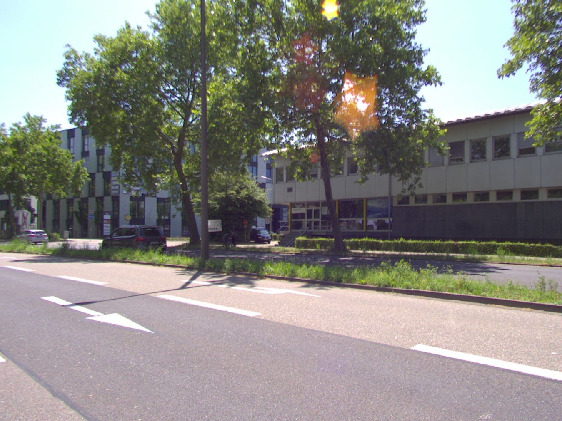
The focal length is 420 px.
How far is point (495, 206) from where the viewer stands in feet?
85.3

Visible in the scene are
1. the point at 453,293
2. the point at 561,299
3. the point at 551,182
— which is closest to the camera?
the point at 561,299

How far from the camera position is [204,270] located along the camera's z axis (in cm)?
1444

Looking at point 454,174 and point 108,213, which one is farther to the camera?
point 108,213

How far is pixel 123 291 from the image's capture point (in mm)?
10115

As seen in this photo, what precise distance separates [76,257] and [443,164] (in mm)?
23400

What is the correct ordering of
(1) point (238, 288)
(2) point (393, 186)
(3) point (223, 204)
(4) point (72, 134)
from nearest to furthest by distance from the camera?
(1) point (238, 288) → (2) point (393, 186) → (3) point (223, 204) → (4) point (72, 134)

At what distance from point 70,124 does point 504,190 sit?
91.9 feet

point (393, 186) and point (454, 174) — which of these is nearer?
point (454, 174)

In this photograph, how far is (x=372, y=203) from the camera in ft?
110

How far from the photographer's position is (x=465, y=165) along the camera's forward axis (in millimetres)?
27136

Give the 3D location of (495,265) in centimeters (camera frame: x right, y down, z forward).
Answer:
(805, 201, 1493)

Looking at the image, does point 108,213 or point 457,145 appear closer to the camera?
point 457,145

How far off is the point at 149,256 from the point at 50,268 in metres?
3.63

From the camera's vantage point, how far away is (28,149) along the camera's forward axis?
5334 cm

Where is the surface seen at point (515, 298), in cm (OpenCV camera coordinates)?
(443, 161, 746)

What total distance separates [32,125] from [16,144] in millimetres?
8660

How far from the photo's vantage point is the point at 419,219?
2998 cm

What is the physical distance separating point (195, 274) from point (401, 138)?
1424cm

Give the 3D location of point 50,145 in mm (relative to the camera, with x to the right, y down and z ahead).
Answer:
(-27963, -7652, 53580)

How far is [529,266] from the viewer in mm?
14278

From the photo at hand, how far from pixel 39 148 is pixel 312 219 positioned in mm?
38797

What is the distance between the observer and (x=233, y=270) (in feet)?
44.5
